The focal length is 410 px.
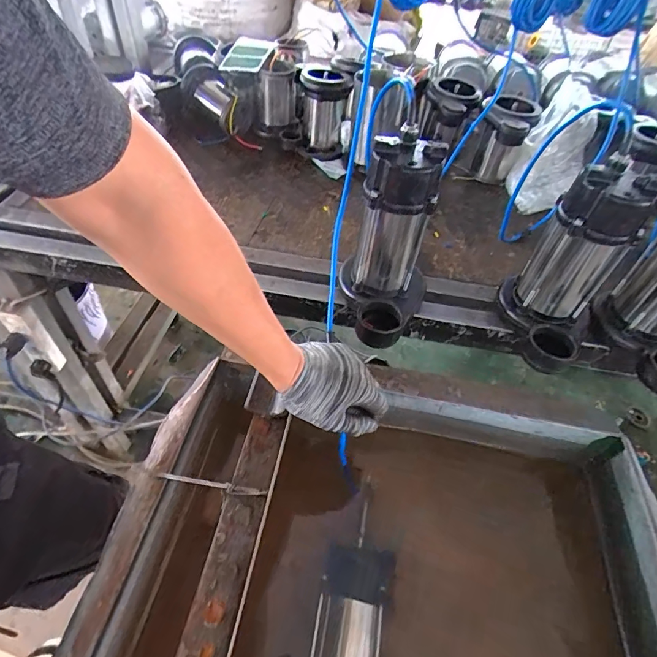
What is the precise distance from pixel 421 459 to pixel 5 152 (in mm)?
623

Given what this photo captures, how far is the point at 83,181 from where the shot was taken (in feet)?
0.85

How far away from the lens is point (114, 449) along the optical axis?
1.27 metres

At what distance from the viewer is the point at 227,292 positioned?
36.0 cm

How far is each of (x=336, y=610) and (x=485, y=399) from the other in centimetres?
32.3

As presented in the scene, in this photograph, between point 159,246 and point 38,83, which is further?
point 159,246

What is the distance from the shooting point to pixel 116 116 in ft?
0.85

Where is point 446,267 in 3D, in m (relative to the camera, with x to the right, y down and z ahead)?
(0.208, -0.108, 0.728)

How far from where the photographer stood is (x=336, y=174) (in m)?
0.95

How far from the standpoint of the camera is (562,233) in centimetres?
54.2

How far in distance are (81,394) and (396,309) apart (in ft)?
2.87

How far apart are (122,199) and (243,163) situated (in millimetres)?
765

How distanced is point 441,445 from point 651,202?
43.3 cm

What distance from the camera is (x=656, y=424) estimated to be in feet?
5.16

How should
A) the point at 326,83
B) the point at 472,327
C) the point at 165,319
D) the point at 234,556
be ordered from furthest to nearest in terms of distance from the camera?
the point at 165,319, the point at 326,83, the point at 472,327, the point at 234,556

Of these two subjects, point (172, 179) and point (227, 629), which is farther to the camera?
point (227, 629)

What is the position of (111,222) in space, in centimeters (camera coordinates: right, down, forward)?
(-15.5, -7.6, 29.5)

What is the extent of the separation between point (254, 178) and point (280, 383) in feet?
2.08

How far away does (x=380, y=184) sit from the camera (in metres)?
0.52

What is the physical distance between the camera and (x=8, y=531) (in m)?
0.46

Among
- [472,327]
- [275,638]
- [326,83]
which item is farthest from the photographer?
[326,83]

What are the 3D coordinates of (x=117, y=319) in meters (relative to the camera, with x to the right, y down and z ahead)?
(-0.845, -0.036, 1.658)
